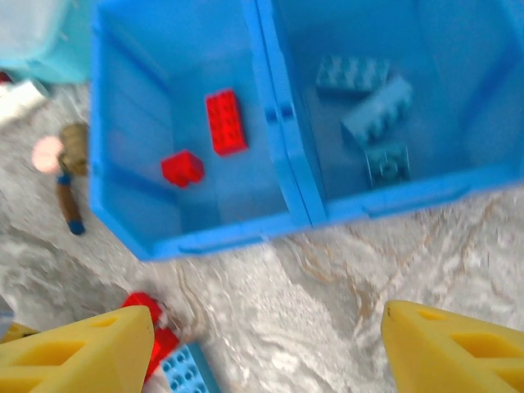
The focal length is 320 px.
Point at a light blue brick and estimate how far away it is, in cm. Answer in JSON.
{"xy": [388, 106], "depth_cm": 26.8}
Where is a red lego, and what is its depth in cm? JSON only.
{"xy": [228, 138], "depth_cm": 32.0}
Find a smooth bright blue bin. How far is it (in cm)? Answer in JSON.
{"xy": [166, 53], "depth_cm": 34.9}
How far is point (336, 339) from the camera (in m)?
0.269
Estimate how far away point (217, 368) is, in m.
0.291
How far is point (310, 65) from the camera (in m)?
0.335
